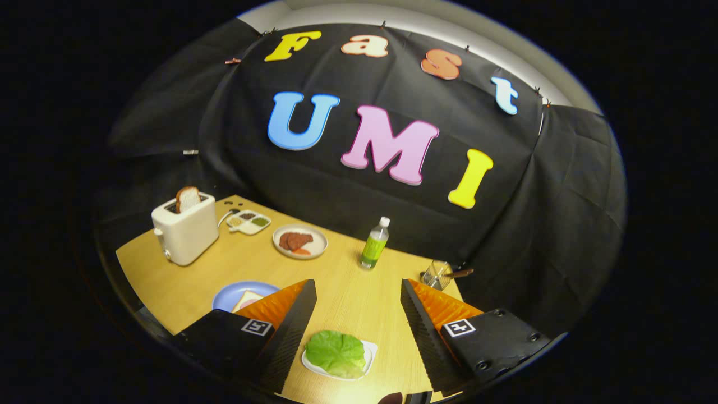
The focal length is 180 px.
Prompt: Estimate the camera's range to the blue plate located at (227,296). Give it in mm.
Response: Roughly 275 millimetres from the viewpoint.

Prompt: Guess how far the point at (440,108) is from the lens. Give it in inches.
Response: I'd estimate 24.1 inches.

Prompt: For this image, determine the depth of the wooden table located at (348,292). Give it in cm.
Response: The wooden table located at (348,292) sits about 46.0 centimetres away.

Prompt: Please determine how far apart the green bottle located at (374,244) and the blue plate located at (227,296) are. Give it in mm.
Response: Approximately 443 millimetres.

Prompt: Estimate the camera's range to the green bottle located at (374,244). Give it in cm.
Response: Somewhere near 55.0 centimetres.

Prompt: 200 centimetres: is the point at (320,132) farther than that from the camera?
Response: nope

